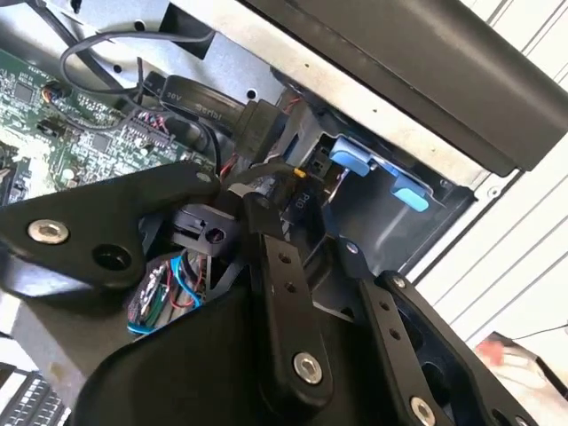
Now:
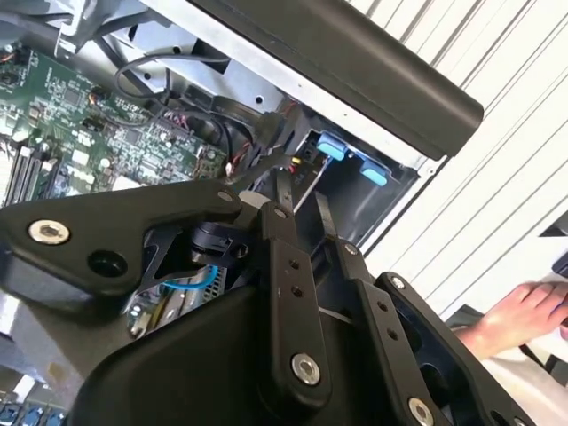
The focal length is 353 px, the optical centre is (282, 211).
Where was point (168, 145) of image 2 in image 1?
[144, 152]
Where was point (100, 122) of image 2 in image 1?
[60, 125]
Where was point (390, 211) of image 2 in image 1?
[432, 246]
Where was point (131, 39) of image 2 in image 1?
[76, 11]
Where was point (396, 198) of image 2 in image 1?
[439, 227]
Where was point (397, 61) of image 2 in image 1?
[455, 28]
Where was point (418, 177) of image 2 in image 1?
[474, 199]
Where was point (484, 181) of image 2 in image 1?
[521, 194]
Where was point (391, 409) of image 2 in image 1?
on the gripper
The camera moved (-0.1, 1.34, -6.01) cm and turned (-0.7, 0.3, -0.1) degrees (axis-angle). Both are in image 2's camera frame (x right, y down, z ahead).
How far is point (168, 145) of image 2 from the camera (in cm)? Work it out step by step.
Same point in image 1: (144, 152)
Lens distortion: small
Without the rotation = (144, 152) rotated by (0.7, -0.3, 0.1) degrees = (142, 147)
Shift in x = 142 − 168 = -26 px
Pixels from centre = 142 − 282 = -140 px
Depth = (focal length × move right − pixels from centre × move ahead) / shift = (353 × (-0.1) − (-140) × (-6.01)) / (-26) = (-35.3 − 841.4) / (-26) = -876.7 / (-26) = 33.7 cm
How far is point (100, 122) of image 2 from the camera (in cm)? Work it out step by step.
Same point in image 1: (60, 125)
Lens distortion: small
Without the rotation = (60, 125) rotated by (0.7, -0.3, 0.1) degrees = (57, 120)
Shift in x = 57 − 100 = -43 px
Pixels from centre = 57 − 282 = -225 px
Depth = (focal length × move right − pixels from centre × move ahead) / shift = (353 × (-0.1) − (-225) × (-6.01)) / (-43) = (-35.3 − 1352.25) / (-43) = -1387.55 / (-43) = 32.3 cm
